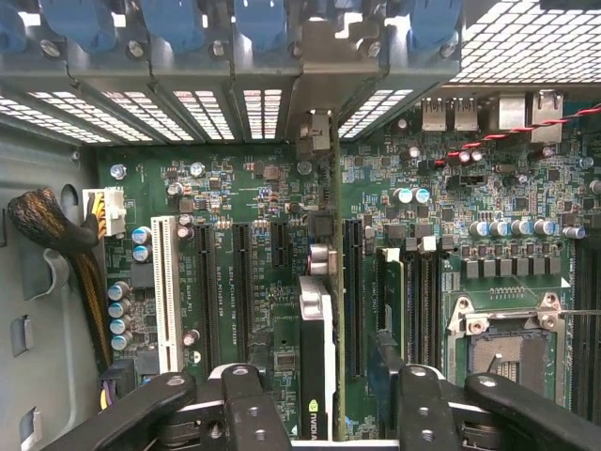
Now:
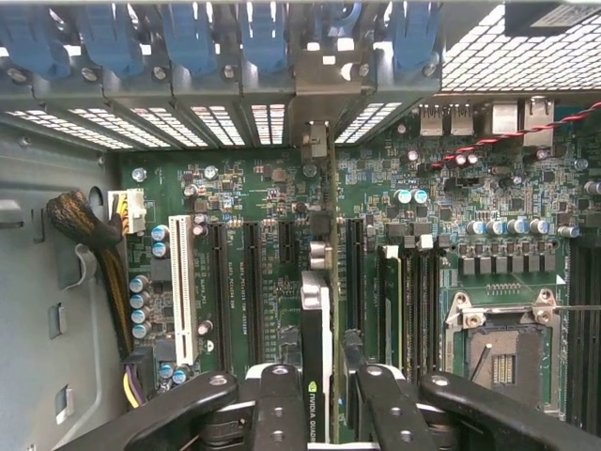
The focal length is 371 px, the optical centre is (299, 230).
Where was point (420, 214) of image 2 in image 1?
[421, 215]
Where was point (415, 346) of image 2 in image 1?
[416, 354]
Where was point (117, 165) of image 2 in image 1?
[94, 161]
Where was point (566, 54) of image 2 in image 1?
[588, 41]
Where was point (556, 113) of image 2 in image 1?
[564, 107]
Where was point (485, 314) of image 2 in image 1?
[489, 319]
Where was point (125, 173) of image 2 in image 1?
[102, 170]
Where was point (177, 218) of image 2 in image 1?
[161, 219]
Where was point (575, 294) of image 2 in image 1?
[580, 298]
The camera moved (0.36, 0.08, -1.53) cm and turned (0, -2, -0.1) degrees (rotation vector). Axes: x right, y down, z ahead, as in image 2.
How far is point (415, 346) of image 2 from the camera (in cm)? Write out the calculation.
In image 1: (416, 354)
Lens distortion: small
Corrected for the turn = (416, 354) rotated by (0, 2, 0.1) degrees = (430, 356)
Shift in x = 430 − 415 = 15 px
Pixels from centre = 430 − 299 = 131 px
Depth = (focal length × move right − pixels from centre × move ahead) / shift = (371 × 0.36 − 131 × (-1.53)) / 15 = (133.56 − (-200.43)) / 15 = 333.99 / 15 = 22.3 cm
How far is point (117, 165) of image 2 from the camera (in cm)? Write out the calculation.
In image 1: (94, 161)
Lens distortion: small
Corrected for the turn = (94, 161) rotated by (0, 2, 0.1) degrees = (111, 162)
Shift in x = 111 − 117 = -6 px, too small to triangulate
Depth ≈ 21.6 cm
